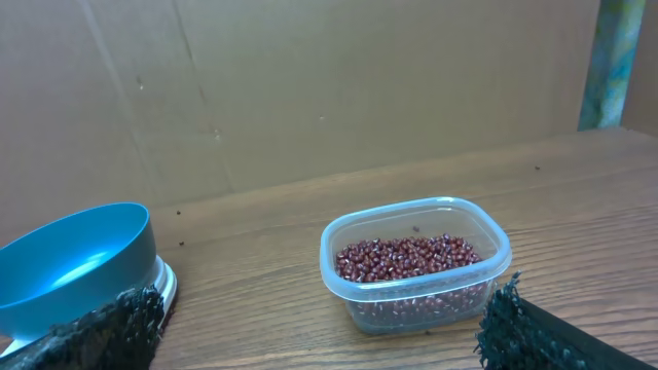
How far should the hand move laterally to line up with the bowl at pixel (83, 257) in centimetres?
=> Left 29.5 centimetres
How far does the arm still need to advance before the fingertips are even with the bowl at pixel (83, 257) in centimetres?
=> 25.3 centimetres
